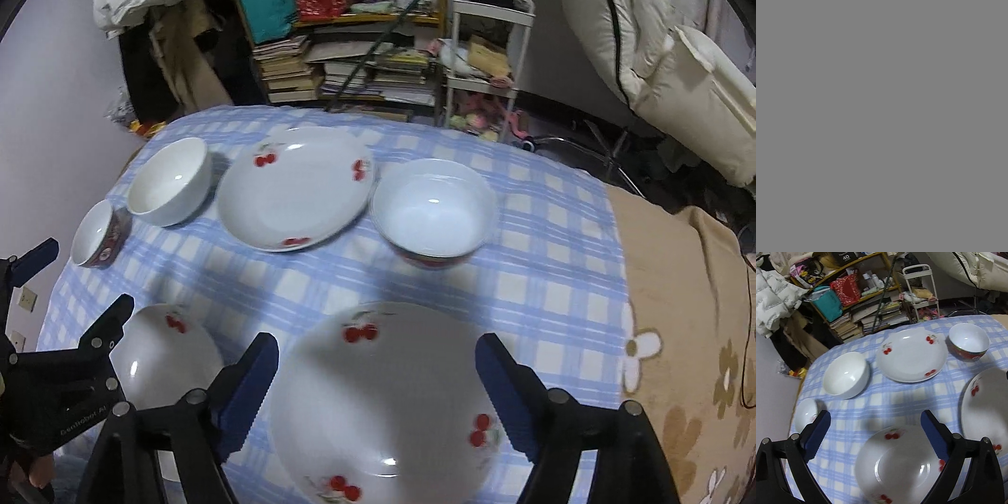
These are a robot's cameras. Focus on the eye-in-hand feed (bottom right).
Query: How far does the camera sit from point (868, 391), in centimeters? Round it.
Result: Close to 30 cm.
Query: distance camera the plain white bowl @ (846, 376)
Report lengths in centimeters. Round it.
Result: I'd estimate 35 cm.
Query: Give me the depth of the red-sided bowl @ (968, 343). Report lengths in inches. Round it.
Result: Its depth is about 10 in.
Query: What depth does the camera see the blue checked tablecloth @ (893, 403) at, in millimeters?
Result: It's about 263 mm away.
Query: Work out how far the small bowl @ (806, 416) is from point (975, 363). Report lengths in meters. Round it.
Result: Roughly 0.51 m.
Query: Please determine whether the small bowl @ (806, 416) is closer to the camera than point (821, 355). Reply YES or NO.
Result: YES
